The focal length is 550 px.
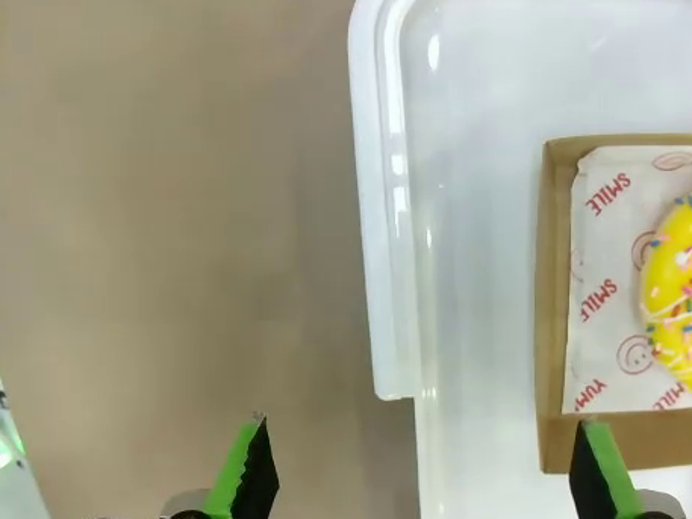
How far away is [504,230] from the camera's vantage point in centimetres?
21.0

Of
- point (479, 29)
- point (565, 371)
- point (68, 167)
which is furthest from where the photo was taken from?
point (68, 167)

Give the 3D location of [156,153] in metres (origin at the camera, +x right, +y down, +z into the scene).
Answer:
(-0.087, -0.049, 0.239)

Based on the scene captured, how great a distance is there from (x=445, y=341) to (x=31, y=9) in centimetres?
26.8

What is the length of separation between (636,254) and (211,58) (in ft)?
0.647

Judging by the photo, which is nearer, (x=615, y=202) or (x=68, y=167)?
(x=615, y=202)

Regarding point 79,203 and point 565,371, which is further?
point 79,203

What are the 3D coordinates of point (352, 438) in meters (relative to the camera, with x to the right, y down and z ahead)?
(0.002, 0.084, 0.251)

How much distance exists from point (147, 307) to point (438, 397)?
144 millimetres

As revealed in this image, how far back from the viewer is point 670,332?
0.588ft

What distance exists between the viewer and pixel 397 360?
0.211m

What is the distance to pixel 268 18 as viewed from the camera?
0.217 m

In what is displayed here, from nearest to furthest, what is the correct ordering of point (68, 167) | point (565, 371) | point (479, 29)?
point (479, 29)
point (565, 371)
point (68, 167)

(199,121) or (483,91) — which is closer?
(483,91)

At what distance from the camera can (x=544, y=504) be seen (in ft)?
0.758

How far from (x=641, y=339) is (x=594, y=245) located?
0.048 meters

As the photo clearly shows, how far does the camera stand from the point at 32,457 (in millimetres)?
300

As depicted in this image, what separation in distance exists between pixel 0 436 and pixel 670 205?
0.605 meters

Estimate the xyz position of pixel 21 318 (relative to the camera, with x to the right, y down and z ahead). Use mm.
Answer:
(-187, 31, 276)

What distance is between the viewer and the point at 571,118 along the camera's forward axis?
7.66 inches

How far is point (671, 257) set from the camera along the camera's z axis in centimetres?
17.5

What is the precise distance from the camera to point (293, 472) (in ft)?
0.858

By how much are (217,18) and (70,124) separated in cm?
9.2
